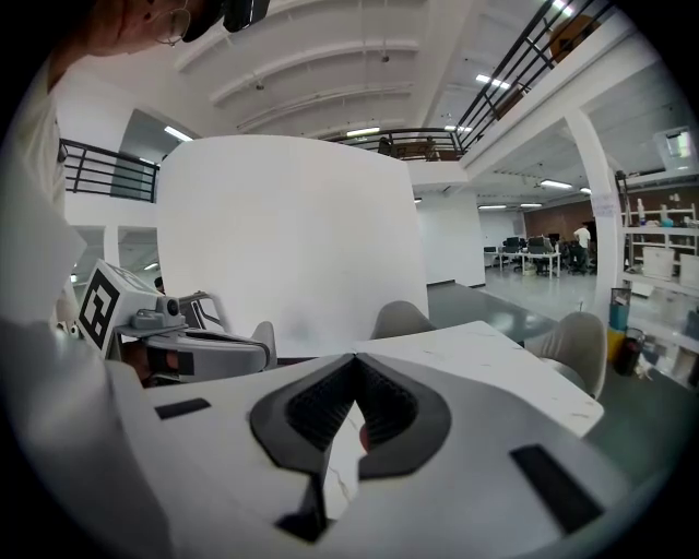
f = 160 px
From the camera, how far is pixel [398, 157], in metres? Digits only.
3.18
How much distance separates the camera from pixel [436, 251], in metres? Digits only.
4.12
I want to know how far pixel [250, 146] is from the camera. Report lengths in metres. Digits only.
1.53
